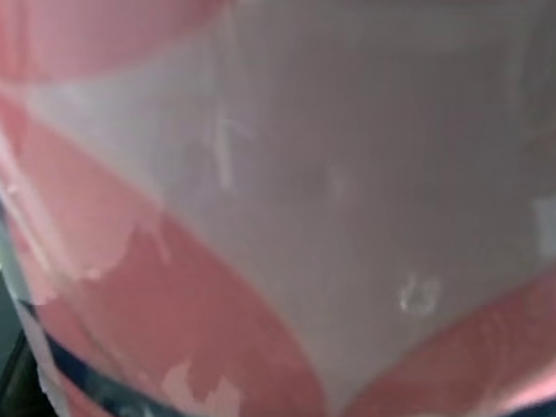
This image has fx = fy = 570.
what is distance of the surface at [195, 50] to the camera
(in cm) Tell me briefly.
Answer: Seen from the camera, the surface at [195, 50] lies at a depth of 5.5 cm.
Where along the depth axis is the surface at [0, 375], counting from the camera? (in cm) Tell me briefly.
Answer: Seen from the camera, the surface at [0, 375] lies at a depth of 6.3 cm.
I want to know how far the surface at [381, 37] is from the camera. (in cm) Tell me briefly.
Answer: In this image, the depth of the surface at [381, 37] is roughly 5.6 cm.
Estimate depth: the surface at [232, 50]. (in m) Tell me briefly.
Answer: The distance from the camera to the surface at [232, 50] is 0.054 m.
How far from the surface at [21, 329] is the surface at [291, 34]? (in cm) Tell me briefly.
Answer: The 3D distance between the surface at [291, 34] and the surface at [21, 329] comes to 4.2 cm.
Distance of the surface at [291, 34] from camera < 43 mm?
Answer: No
